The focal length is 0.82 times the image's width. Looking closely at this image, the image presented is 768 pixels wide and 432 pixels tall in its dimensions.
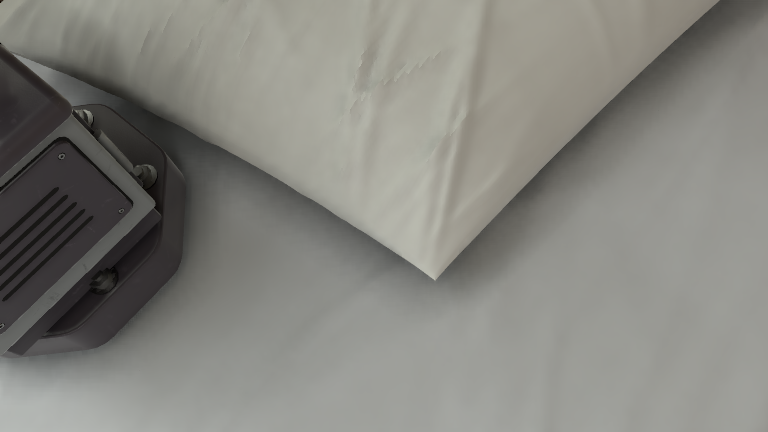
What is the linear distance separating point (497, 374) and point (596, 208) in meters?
0.169

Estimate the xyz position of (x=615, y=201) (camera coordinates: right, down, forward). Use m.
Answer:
(0.200, -0.013, 0.549)

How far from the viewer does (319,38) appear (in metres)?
0.478

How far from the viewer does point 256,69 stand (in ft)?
1.635

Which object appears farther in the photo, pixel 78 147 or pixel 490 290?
pixel 490 290

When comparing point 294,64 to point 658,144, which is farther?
point 658,144

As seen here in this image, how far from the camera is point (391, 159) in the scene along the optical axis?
0.481 metres

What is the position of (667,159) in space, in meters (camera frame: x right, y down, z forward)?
(0.250, -0.050, 0.561)

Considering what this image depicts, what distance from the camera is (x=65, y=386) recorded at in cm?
52.6

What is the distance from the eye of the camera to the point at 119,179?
0.457 metres

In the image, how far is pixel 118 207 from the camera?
469 mm

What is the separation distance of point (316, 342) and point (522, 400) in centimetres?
16.9

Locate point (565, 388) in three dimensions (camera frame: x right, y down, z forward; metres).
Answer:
(0.139, 0.132, 0.488)

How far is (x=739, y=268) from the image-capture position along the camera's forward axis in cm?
51.3

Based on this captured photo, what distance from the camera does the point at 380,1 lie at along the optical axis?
18.41 inches

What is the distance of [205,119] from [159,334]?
0.611 ft

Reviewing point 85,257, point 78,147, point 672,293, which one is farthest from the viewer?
point 672,293

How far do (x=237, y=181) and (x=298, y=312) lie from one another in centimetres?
14.5

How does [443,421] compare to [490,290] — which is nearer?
[443,421]

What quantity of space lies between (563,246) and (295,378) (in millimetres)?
247

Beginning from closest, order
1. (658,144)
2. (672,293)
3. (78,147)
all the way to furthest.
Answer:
(78,147) → (672,293) → (658,144)

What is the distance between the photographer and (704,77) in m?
0.593

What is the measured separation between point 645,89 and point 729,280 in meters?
0.192
